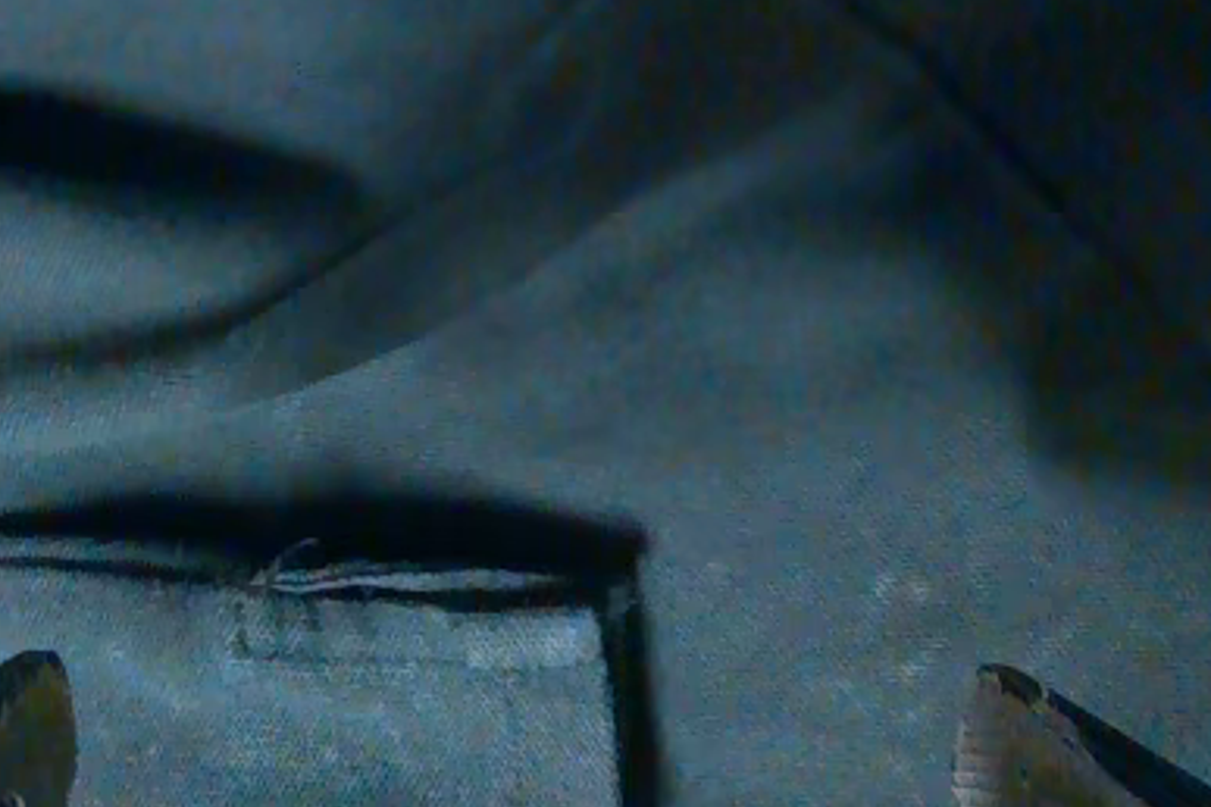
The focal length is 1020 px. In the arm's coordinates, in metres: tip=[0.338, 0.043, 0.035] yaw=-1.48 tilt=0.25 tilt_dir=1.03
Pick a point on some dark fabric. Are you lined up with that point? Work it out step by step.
Dark fabric: at (736, 214)
Spot straight below the gripper: (583, 539)
Gap right in the image ≈ 0.017 m
Gap up in the image ≈ 0.044 m
Image right, in the arm's axes = (cos(yaw), sin(yaw)) = (cos(-1.48), sin(-1.48)) = (0.091, -0.996)
Image up, in the arm's axes = (-sin(yaw), cos(yaw)) = (0.996, 0.091)
Move = gap right × image right + gap up × image up = 0.017 × (0.091, -0.996) + 0.044 × (0.996, 0.091) = (0.045, -0.013) m
Goal = tip + move = (0.338, 0.043) + (0.045, -0.013) = (0.383, 0.030) m
Length of the move = √(0.045² + (-0.013)²) = 0.047 m
Lined up (within 0.02 m)? 0.047 ≥ 0.02, so no
